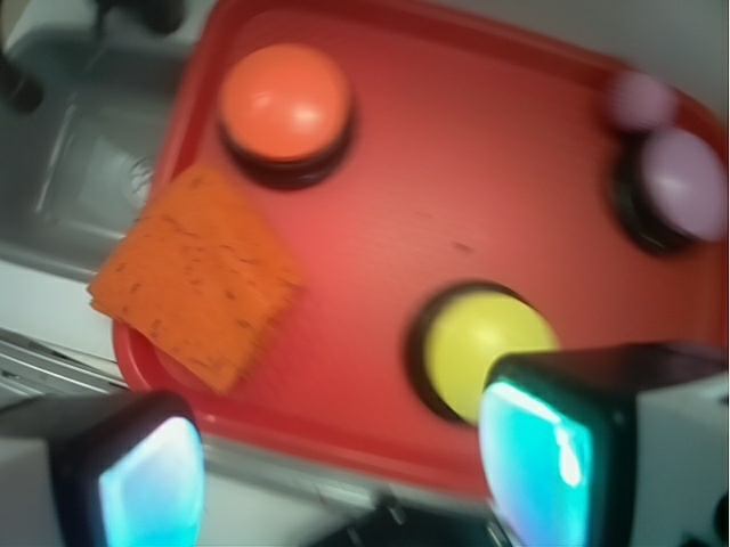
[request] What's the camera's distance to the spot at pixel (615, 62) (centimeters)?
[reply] Around 24.4 cm.
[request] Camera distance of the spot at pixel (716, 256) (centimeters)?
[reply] 24.3 cm or so.
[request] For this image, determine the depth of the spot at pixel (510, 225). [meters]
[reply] 0.239 m or so.
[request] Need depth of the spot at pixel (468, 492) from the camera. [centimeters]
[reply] Close to 21.4 cm.
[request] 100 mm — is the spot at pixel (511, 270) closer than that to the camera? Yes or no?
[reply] no
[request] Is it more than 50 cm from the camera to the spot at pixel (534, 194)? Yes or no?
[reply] no
